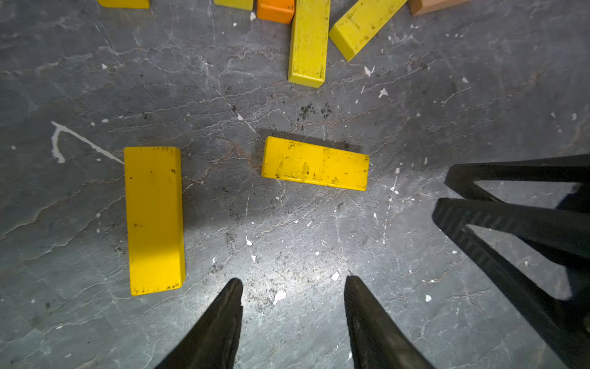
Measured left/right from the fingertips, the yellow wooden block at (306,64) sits 1.0 cm right.
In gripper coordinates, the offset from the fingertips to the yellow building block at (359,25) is 5.7 cm right, 11.7 cm up and 15.2 cm forward.
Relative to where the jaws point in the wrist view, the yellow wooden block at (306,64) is 8.8 cm up.
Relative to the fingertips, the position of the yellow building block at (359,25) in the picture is higher.
